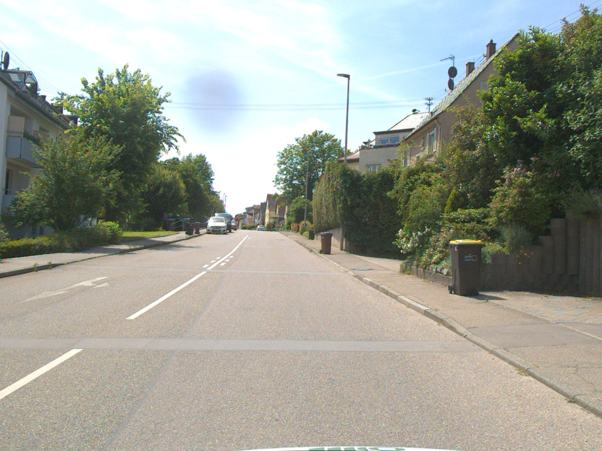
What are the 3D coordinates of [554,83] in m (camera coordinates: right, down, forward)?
(6.00, -3.19, 14.15)

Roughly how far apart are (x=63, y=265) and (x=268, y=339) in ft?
41.6

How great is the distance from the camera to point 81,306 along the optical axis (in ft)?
35.7

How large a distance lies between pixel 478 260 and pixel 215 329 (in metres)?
5.94

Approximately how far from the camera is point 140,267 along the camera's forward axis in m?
19.0

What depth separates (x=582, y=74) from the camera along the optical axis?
1382 cm

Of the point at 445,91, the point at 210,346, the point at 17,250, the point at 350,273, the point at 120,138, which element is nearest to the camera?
the point at 210,346

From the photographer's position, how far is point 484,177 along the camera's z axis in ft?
51.4

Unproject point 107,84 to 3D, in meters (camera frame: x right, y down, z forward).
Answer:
(-10.67, -7.42, 33.96)

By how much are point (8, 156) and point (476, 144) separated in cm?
2292

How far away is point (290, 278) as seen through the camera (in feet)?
54.3

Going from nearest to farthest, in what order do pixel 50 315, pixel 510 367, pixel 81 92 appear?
pixel 510 367
pixel 50 315
pixel 81 92

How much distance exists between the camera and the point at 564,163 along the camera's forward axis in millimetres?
13074

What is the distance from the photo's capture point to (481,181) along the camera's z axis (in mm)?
15601

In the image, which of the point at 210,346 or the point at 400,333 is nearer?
the point at 210,346

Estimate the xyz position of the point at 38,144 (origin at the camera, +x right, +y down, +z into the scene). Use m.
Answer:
(-13.53, -4.02, 31.95)

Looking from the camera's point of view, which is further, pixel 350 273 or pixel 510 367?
pixel 350 273

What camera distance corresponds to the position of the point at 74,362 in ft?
22.1

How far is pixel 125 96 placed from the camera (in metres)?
32.8

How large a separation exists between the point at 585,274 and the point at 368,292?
4798 mm

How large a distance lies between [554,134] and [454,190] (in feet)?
10.3

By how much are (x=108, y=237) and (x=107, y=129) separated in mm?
6772
